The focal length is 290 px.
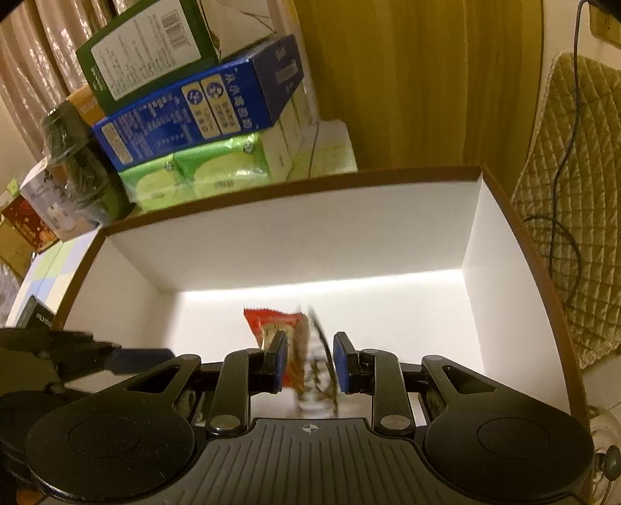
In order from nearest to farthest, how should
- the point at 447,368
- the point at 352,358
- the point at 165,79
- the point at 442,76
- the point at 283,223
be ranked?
the point at 447,368 < the point at 352,358 < the point at 283,223 < the point at 165,79 < the point at 442,76

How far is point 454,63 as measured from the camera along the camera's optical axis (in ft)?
1.291

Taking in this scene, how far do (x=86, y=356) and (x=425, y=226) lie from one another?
25.7 centimetres

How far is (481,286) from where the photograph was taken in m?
0.202

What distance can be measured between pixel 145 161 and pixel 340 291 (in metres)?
0.338

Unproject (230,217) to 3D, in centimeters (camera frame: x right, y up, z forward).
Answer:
(-6.1, 4.0, 21.9)

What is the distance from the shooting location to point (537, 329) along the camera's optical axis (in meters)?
0.114

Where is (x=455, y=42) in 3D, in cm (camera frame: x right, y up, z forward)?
(26.7, 41.4, 35.9)

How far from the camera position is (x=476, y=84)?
1.379 ft

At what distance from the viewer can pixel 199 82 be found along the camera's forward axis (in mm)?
262

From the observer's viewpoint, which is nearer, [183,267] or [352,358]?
[352,358]

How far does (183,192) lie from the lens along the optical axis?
1.289 feet

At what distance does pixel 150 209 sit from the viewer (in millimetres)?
434

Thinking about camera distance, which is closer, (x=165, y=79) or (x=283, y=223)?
(x=283, y=223)

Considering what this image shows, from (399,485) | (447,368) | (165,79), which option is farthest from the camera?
(165,79)

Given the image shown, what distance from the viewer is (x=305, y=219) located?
217 mm

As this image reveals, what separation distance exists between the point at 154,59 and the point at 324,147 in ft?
0.966

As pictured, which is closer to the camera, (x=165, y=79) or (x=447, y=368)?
(x=447, y=368)

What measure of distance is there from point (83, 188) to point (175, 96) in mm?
255

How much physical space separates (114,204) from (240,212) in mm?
378

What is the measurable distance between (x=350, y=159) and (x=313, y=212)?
0.236m

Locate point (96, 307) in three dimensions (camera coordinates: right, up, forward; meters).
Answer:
(-0.203, -0.036, 0.221)

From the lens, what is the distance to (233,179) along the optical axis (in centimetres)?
35.6
